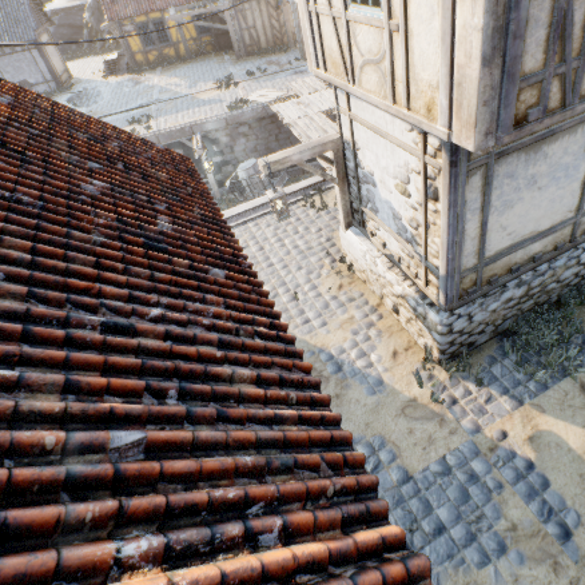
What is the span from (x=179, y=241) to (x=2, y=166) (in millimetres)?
1723

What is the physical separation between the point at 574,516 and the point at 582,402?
161 cm

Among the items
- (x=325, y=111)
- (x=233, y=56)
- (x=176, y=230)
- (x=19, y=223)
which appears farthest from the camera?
(x=233, y=56)

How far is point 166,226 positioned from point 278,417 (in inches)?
104

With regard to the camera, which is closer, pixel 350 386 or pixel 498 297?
pixel 498 297

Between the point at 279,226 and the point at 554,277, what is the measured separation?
6.30 metres

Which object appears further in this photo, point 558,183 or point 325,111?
point 325,111

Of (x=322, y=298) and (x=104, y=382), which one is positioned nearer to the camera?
(x=104, y=382)

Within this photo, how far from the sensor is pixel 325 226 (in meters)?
10.4

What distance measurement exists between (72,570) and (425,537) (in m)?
4.82

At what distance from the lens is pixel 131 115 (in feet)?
64.1

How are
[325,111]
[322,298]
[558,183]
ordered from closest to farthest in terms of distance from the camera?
[558,183] → [322,298] → [325,111]

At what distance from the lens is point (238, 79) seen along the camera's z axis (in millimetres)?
20582

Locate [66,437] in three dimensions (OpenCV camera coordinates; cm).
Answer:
(-109, 68, 224)

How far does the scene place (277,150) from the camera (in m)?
18.4

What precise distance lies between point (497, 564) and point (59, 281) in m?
5.52

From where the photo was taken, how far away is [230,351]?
3.58m

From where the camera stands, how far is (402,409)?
672 centimetres

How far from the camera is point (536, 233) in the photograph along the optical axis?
6.29 m

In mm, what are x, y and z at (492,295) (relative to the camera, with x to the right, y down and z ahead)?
(3159, 28, 6584)

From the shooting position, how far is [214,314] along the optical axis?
152 inches

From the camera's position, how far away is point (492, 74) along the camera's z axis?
358 cm

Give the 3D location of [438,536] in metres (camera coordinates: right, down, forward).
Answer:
(1.81, 2.94, 5.49)
